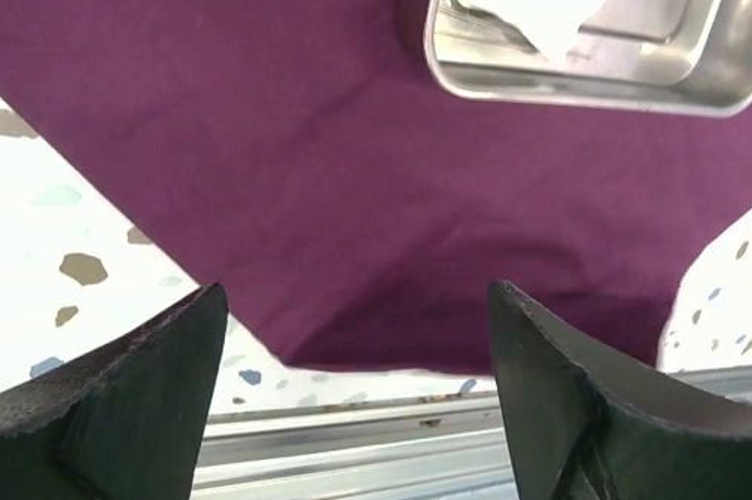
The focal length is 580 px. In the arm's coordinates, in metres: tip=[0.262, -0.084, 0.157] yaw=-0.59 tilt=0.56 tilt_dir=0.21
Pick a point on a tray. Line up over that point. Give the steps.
Tray: pixel (737, 55)
Where the gripper would land: (242, 121)
Offset right in the image ≈ 0.300 m
Offset up in the image ≈ 0.011 m
Image right, in the arm's axes = (cos(yaw), sin(yaw)) = (cos(-0.59), sin(-0.59)) = (0.831, -0.556)
Image up, in the arm's axes = (-sin(yaw), cos(yaw)) = (0.556, 0.831)
Move = offset right × image right + offset up × image up = 0.300 × (0.831, -0.556) + 0.011 × (0.556, 0.831) = (0.255, -0.158) m
Target = tip + move = (0.262, -0.084) + (0.255, -0.158) = (0.517, -0.242) m
Distance to move = √(0.255² + (-0.158)²) = 0.300 m
Lined up already (within 0.02 m)? 0.300 ≥ 0.02, so no
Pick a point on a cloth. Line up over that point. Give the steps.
Cloth: pixel (203, 55)
Where the gripper would land: (242, 121)
Offset right in the image ≈ -0.013 m
Offset up in the image ≈ 0.031 m
Image right, in the arm's axes = (cos(yaw), sin(yaw)) = (cos(-0.59), sin(-0.59)) = (0.831, -0.556)
Image up, in the arm's axes = (-sin(yaw), cos(yaw)) = (0.556, 0.831)
Move = offset right × image right + offset up × image up = -0.013 × (0.831, -0.556) + 0.031 × (0.556, 0.831) = (0.006, 0.033) m
Target = tip + move = (0.262, -0.084) + (0.006, 0.033) = (0.268, -0.051) m
Distance to move = √(0.006² + 0.033²) = 0.034 m
Lined up already (within 0.02 m)? 0.034 ≥ 0.02, so no
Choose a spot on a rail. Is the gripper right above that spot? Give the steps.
Rail: pixel (352, 459)
Where the gripper would land: (242, 121)
Offset right in the image ≈ 0.051 m
Offset up in the image ≈ -0.255 m
Image right, in the arm's axes = (cos(yaw), sin(yaw)) = (cos(-0.59), sin(-0.59)) = (0.831, -0.556)
Image up, in the arm's axes = (-sin(yaw), cos(yaw)) = (0.556, 0.831)
Move = offset right × image right + offset up × image up = 0.051 × (0.831, -0.556) + (-0.255) × (0.556, 0.831) = (-0.099, -0.240) m
Target = tip + move = (0.262, -0.084) + (-0.099, -0.240) = (0.163, -0.324) m
Distance to move = √((-0.099)² + (-0.240)²) = 0.260 m
Lined up (within 0.02 m)? 0.260 ≥ 0.02, so no
